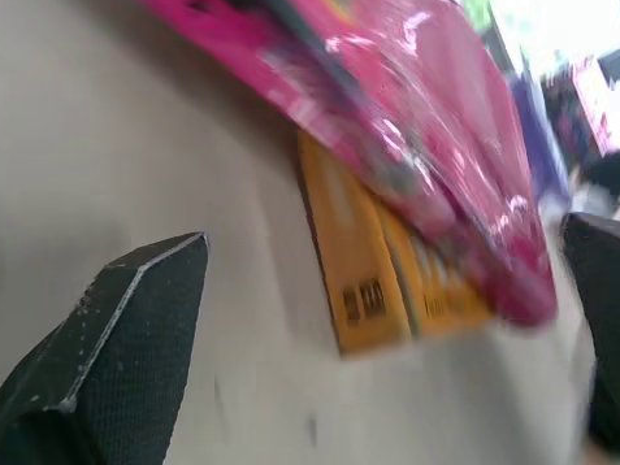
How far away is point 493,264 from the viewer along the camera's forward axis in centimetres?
19.9

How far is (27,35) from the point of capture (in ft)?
0.356

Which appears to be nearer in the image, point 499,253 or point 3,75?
point 3,75

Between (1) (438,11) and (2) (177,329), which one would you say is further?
(1) (438,11)

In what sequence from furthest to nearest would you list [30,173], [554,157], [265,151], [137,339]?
[554,157] > [265,151] > [30,173] > [137,339]

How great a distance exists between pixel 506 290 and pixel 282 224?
107 millimetres

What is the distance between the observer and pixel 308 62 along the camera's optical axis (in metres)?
0.125

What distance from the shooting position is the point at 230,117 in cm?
15.6

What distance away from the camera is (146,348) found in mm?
74

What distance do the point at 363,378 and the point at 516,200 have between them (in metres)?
0.111

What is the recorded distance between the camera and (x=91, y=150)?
11.2 cm

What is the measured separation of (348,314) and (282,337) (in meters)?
0.035

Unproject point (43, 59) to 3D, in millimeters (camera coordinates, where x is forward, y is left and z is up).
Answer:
(109, 56, 36)

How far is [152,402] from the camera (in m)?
0.076

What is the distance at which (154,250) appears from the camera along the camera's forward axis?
3.41 inches

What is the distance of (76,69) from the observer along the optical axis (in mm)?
115

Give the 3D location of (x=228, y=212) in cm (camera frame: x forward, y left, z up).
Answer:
(14.2, 2.2, 0.6)

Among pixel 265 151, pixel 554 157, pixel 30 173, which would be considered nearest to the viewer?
pixel 30 173

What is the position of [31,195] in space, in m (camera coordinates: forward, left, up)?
(0.098, 0.051, 0.007)

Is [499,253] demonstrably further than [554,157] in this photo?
No

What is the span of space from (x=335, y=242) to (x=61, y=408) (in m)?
0.127

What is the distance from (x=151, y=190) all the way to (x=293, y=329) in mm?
57

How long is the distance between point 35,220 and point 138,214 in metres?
0.023
